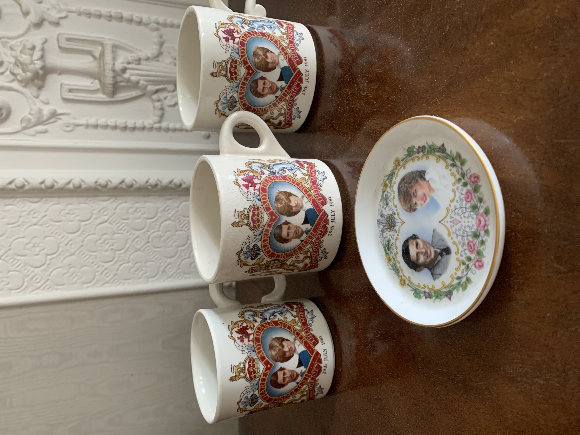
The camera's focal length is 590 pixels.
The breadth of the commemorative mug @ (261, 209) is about 9.3 centimetres.
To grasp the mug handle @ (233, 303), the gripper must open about 2.9 centimetres.
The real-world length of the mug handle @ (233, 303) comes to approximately 5.2 centimetres.
